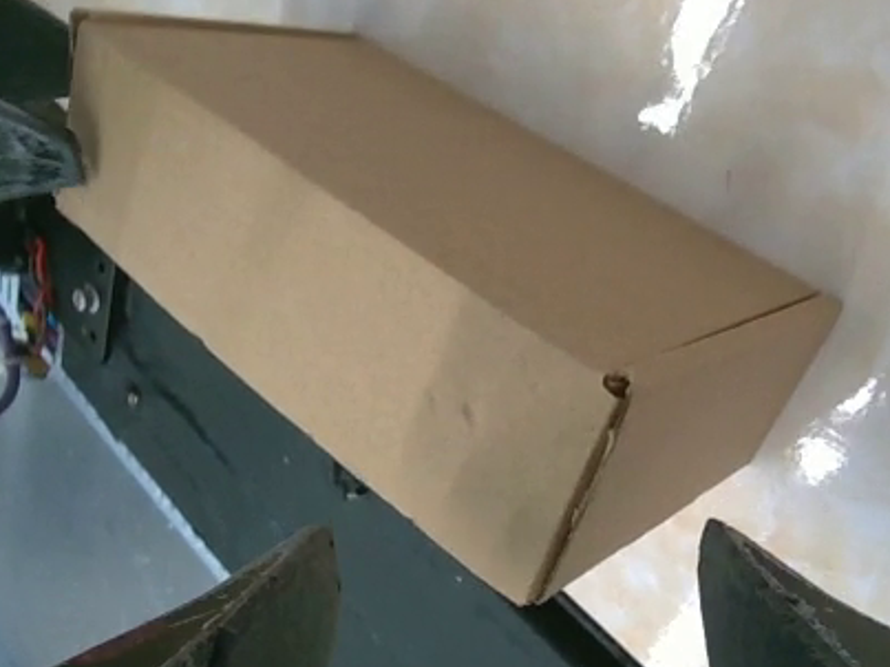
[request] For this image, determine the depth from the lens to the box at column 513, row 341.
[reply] Around 148 mm
